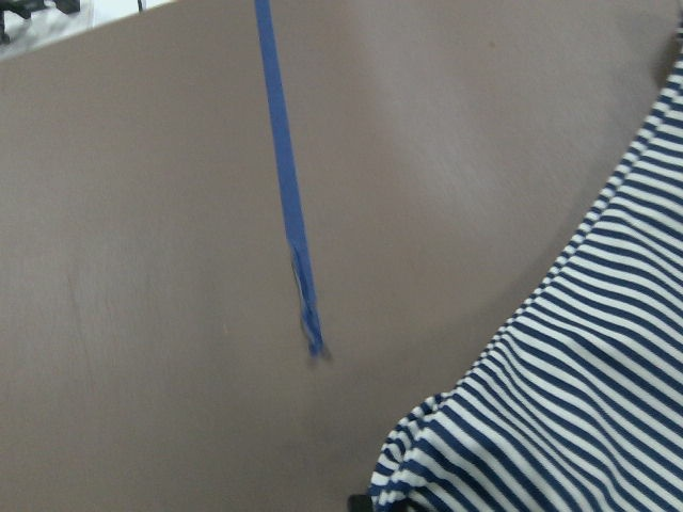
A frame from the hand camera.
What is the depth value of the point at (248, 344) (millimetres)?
231 mm.
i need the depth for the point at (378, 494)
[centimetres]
18.2 cm.
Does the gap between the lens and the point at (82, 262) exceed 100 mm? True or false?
True.
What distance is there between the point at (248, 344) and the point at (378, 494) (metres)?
0.089 m.
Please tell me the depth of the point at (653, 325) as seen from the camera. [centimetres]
19.4 cm.
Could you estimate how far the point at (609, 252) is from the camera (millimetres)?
211 mm.
